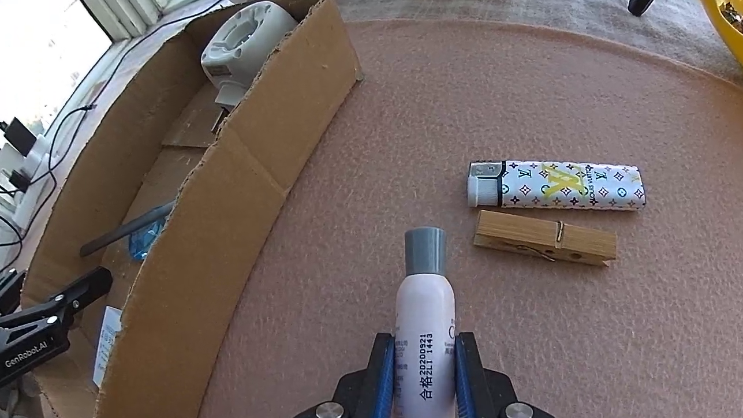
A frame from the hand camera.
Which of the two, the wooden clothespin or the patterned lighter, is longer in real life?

The patterned lighter

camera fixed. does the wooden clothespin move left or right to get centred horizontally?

Left

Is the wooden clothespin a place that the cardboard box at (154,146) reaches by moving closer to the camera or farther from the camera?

Closer

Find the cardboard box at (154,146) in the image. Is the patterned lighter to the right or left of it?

Right

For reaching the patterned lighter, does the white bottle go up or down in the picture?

Up

